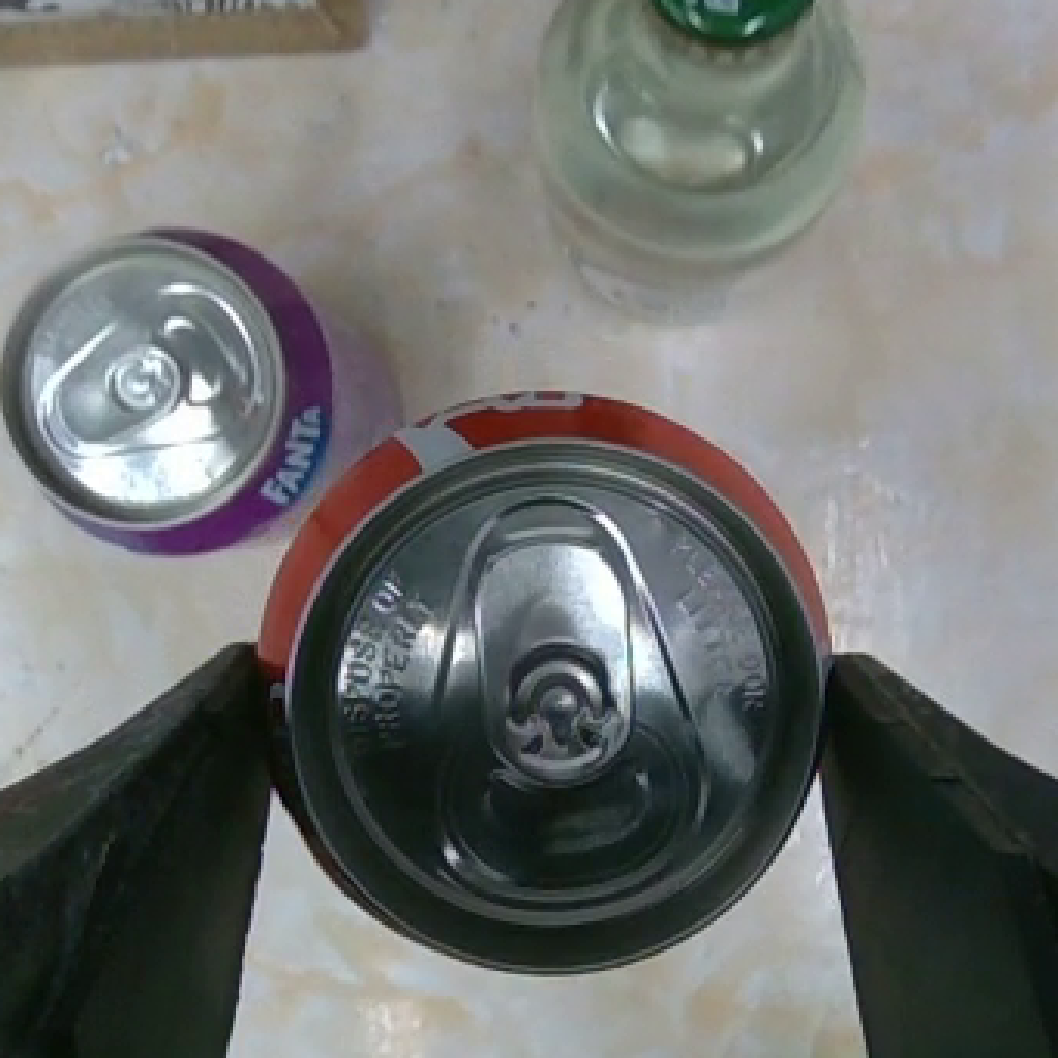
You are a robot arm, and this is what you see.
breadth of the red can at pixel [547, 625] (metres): 0.06
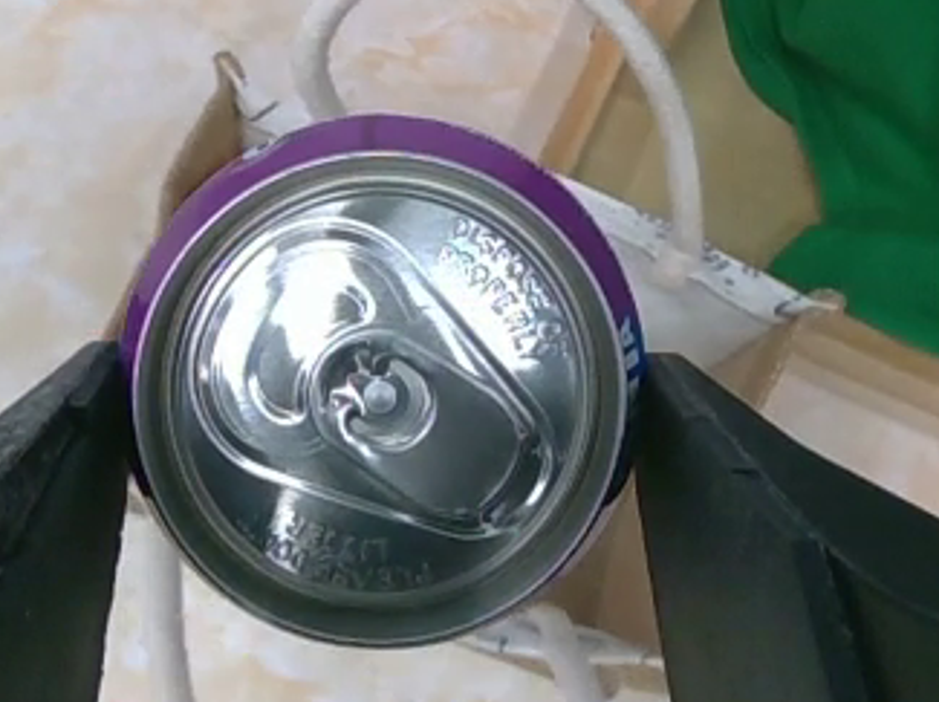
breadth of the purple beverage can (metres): 0.06
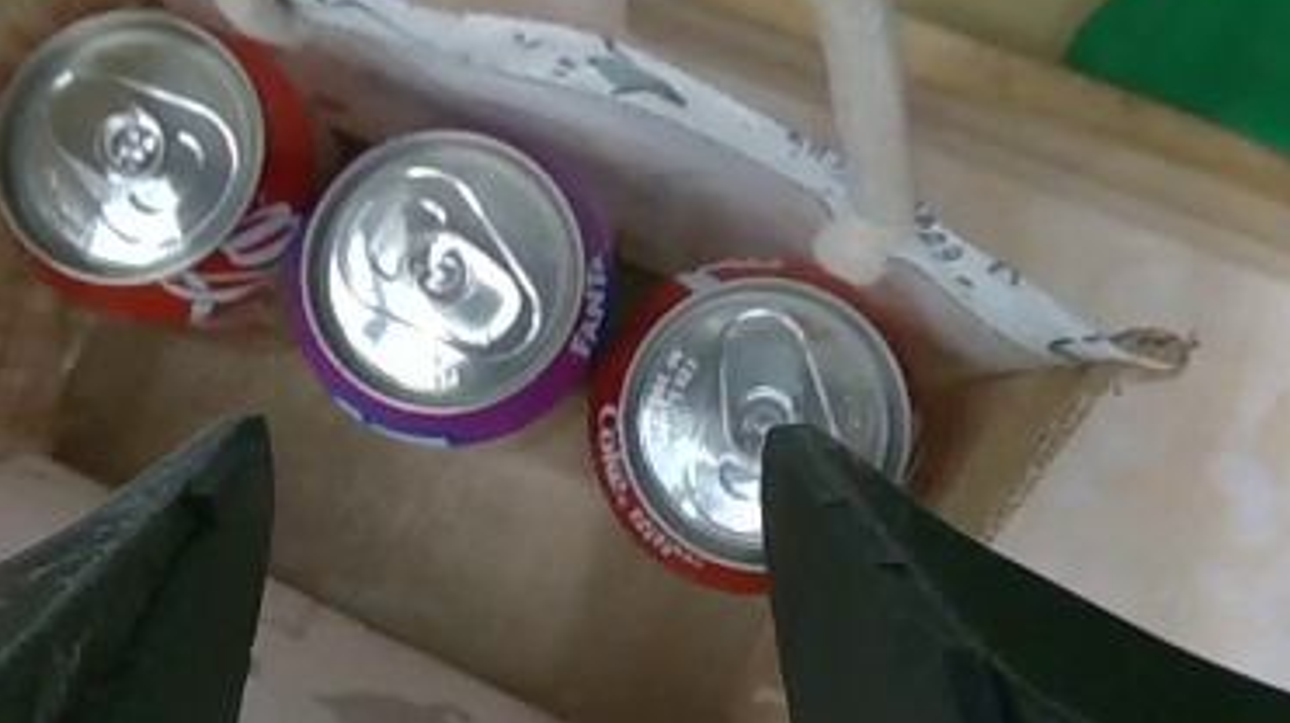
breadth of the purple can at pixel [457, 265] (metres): 0.06
